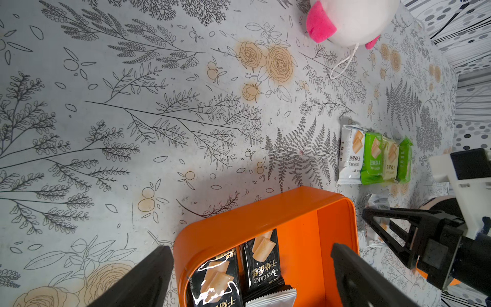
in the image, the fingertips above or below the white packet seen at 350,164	below
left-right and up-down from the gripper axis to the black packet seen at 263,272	right by 15 millimeters / down by 96 millimeters
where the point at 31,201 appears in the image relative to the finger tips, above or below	above
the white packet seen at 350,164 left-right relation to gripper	right
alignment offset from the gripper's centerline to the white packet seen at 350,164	right by 151 millimeters / down by 41 millimeters
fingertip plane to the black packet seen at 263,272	47 millimeters
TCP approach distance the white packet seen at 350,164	161 millimeters
